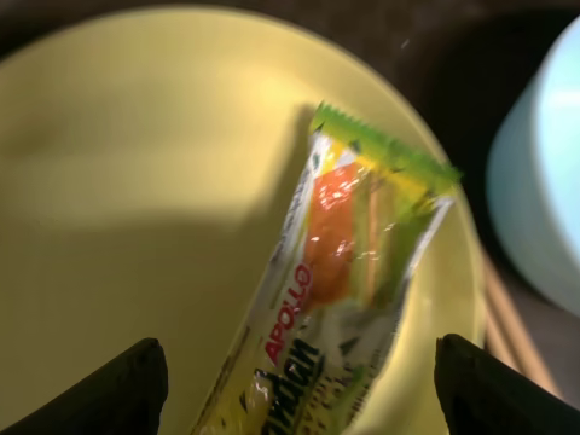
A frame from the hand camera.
what is distance of point <576, 40> to the camera
Answer in a sentence.
The distance from the camera to point <576, 40> is 0.122 metres.
How far does point <0, 96> lie from the point of view of this shot? Answer in a sentence.
From the look of it, point <0, 96> is 0.130 metres from the camera.
Is the separation between point <157, 265> and the camera under 0.09 metres?
nope
what is distance of point <238, 137> to the camera
Answer in a sentence.
Along the camera's viewing axis, point <238, 137> is 0.146 metres out.
